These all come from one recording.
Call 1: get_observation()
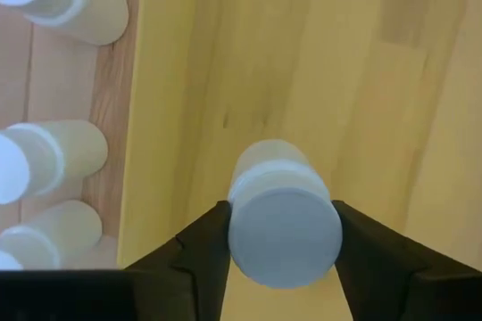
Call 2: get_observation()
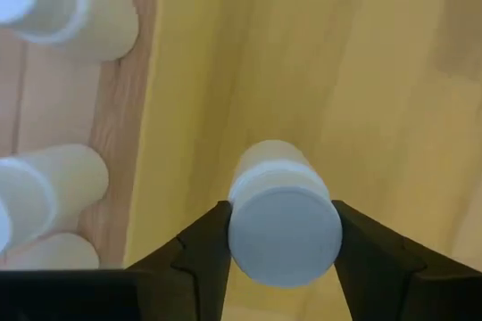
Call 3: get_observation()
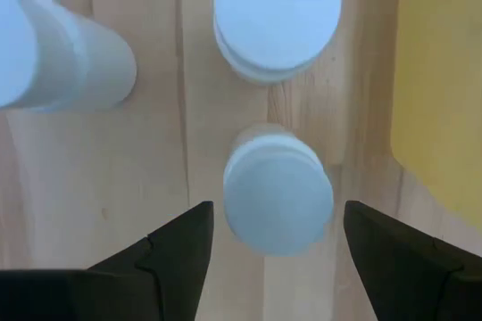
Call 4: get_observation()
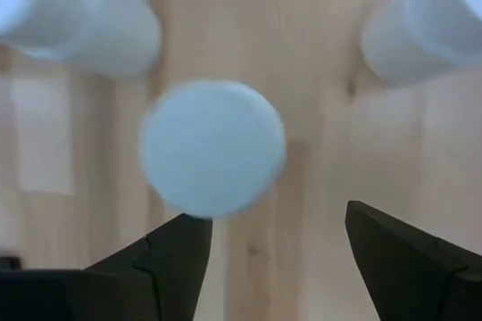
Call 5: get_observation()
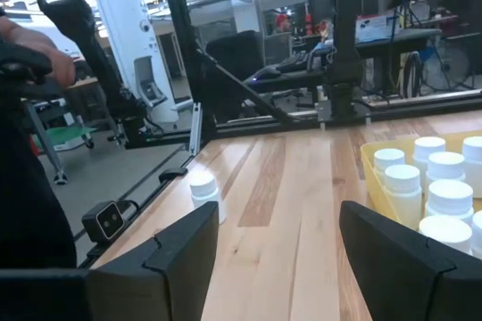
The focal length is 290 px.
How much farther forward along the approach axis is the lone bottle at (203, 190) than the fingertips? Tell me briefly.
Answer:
About 26.0 cm along the axis.
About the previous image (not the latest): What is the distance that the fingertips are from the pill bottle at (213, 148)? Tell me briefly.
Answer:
approx 4.7 cm
